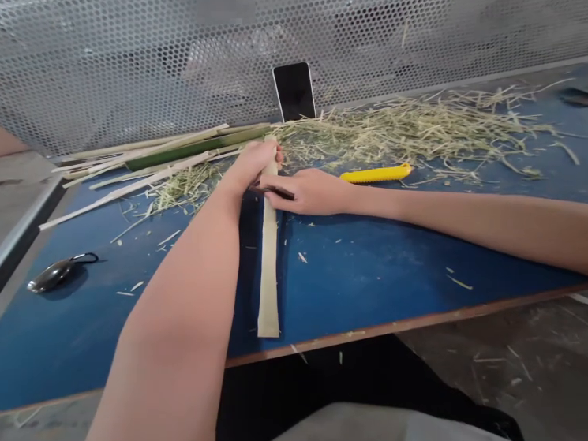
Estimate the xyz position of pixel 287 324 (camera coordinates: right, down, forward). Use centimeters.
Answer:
(-0.9, 14.3, 27.9)

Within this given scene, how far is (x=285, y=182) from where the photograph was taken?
1.062 ft

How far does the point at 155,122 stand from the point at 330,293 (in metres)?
0.61

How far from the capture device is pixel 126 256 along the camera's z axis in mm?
353

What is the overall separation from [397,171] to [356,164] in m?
0.07

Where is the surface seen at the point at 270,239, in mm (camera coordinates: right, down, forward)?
(-33, 33, 330)

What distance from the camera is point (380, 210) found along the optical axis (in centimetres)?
34.0

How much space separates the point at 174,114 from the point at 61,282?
19.40 inches

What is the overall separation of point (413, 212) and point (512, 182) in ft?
0.68

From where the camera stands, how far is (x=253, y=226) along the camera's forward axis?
38.2cm

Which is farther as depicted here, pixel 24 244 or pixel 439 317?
pixel 24 244

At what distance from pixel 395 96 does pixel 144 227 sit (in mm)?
729

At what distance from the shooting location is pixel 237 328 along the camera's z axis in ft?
0.91

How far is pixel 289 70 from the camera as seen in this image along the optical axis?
0.48 metres

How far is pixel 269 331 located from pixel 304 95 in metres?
0.59

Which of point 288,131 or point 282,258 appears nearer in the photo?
point 282,258

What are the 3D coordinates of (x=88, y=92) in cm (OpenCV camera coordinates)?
(-42.7, -35.2, 42.4)

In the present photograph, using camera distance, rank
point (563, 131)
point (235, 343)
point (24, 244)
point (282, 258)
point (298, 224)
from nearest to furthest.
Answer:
1. point (235, 343)
2. point (282, 258)
3. point (298, 224)
4. point (24, 244)
5. point (563, 131)

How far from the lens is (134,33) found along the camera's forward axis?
1.160 feet

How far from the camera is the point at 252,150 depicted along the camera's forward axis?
1.313ft

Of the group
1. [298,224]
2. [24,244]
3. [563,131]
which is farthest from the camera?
[563,131]

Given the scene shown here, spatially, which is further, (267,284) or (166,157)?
(166,157)

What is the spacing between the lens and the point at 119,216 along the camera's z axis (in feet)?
1.34
